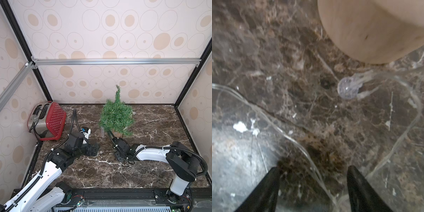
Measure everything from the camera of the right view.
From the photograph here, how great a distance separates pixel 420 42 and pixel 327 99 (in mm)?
72

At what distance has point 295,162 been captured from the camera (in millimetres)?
100

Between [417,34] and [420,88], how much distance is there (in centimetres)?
7.0

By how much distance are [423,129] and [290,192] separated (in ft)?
0.439

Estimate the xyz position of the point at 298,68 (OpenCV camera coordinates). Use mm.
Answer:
(-18, -31, 103)

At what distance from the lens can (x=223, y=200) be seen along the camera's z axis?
0.090m

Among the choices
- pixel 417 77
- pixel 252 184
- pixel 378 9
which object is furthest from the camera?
pixel 417 77

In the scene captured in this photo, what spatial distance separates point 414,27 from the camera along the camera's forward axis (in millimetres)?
66

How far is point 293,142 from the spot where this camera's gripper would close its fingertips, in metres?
0.028

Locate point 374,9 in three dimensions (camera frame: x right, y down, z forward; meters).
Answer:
(0.031, -0.049, 0.066)

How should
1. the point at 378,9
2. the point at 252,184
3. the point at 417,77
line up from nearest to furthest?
the point at 378,9 < the point at 252,184 < the point at 417,77

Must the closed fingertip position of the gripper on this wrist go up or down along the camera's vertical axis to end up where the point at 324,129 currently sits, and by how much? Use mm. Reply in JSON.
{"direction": "up", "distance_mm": 31}

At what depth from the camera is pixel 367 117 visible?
0.111 meters

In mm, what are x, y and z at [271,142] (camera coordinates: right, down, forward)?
(-39, 28, 97)

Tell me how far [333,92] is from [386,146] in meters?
0.068

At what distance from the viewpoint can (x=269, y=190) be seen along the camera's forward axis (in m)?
0.073

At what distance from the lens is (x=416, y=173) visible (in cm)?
11.6

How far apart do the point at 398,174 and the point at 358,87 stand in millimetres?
84

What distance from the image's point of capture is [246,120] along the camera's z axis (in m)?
0.095

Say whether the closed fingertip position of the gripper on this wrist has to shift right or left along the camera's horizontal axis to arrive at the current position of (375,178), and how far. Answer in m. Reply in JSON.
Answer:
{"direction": "right", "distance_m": 0.055}

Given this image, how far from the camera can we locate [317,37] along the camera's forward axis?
10.7 cm

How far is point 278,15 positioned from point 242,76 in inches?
2.33

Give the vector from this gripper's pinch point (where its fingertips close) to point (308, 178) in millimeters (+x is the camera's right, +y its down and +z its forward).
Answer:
(-4, 7, 5)

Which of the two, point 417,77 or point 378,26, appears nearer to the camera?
point 378,26

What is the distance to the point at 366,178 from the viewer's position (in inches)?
4.27

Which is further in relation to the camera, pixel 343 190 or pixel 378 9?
pixel 343 190
